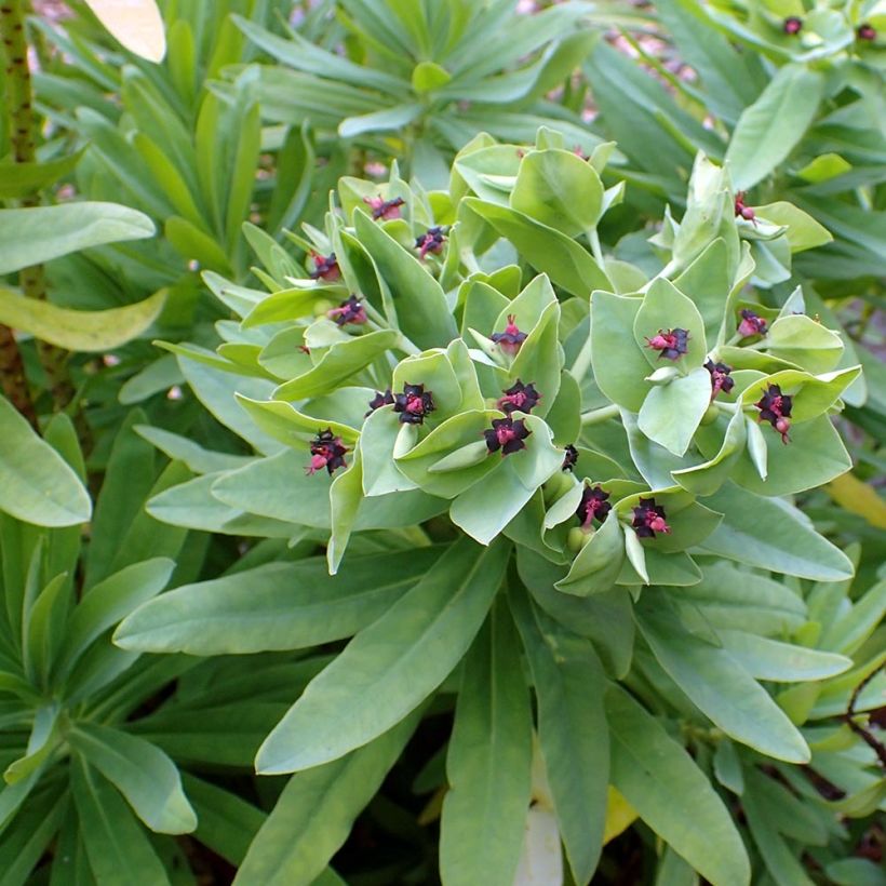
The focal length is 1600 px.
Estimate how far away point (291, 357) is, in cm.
33.5
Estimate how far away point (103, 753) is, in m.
0.38
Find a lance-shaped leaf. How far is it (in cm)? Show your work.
Location: (390, 662)
Opposite edges: (267, 773), (509, 548)
Size in pixels = sqrt((509 - 267)**2 + (773 - 548)**2) = 330 px
Actual size ~ 6.9 cm
Depth = focal length * actual size / size in pixels = 1600 * 6.9 / 330 = 33.5 cm
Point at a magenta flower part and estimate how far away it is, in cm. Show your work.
Location: (776, 410)
Opposite edges: (769, 385), (786, 443)
Size in pixels = sqrt((786 - 769)**2 + (443 - 385)**2) = 60 px
Actual size ~ 1.1 cm
Depth = focal length * actual size / size in pixels = 1600 * 1.1 / 60 = 29.3 cm
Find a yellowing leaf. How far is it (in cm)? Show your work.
Location: (617, 815)
Opposite edges: (614, 838), (619, 793)
Size in pixels = sqrt((619 - 614)**2 + (838 - 793)**2) = 45 px
Actual size ~ 1.1 cm
Depth = focal length * actual size / size in pixels = 1600 * 1.1 / 45 = 39.1 cm
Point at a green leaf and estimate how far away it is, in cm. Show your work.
Location: (272, 605)
Opposite edges: (113, 638), (431, 566)
Size in pixels = sqrt((431 - 113)**2 + (638 - 566)**2) = 326 px
Actual size ~ 7.1 cm
Depth = focal length * actual size / size in pixels = 1600 * 7.1 / 326 = 34.8 cm
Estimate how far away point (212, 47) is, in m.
0.51
